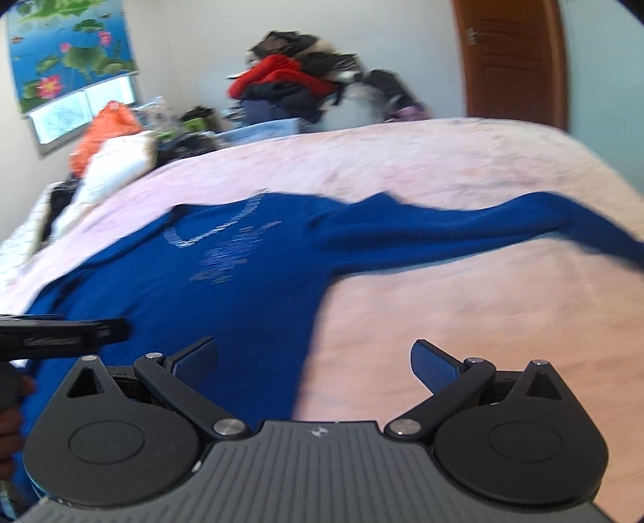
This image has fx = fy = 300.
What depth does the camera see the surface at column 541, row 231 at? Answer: ~9.7 inches
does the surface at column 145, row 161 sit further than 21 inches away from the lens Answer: yes
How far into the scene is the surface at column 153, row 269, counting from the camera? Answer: ~14.0 inches
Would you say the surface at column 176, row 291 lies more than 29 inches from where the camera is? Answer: no
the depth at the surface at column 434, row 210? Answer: ~12.4 inches
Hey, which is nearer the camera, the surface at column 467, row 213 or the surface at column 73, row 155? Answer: the surface at column 467, row 213
